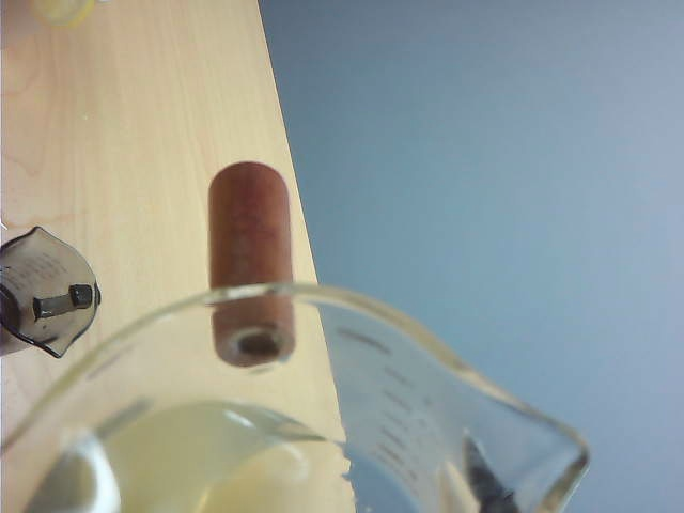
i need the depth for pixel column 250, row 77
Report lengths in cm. 67.0 centimeters
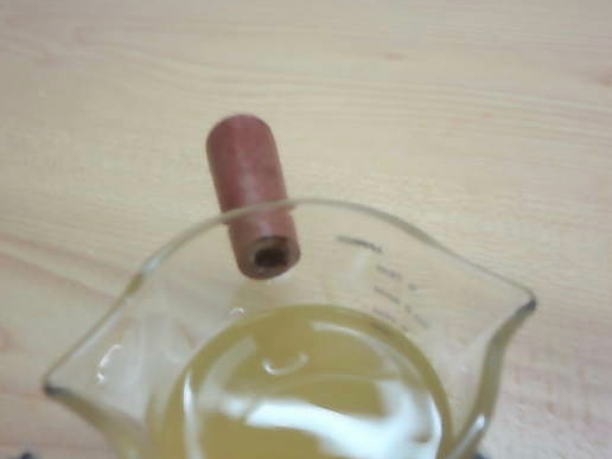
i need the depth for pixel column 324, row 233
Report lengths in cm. 17.5 centimeters
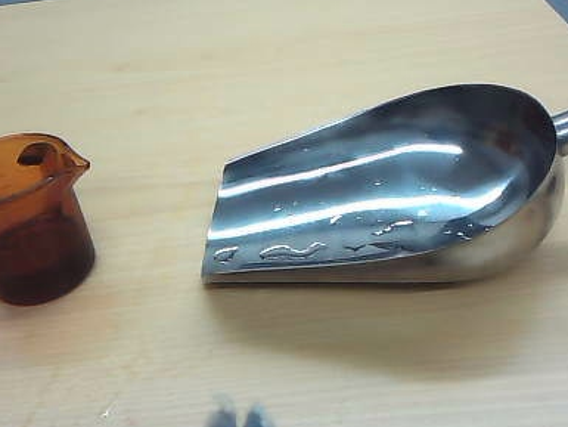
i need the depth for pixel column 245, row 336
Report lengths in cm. 29.0 centimeters
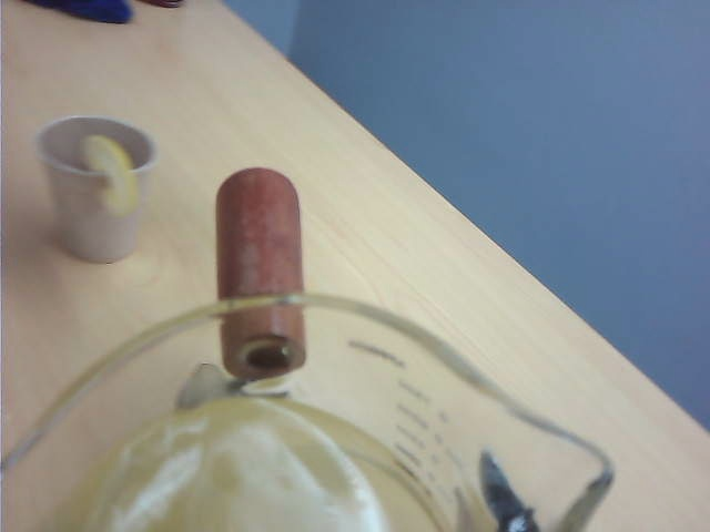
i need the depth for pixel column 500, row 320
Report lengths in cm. 52.8 centimeters
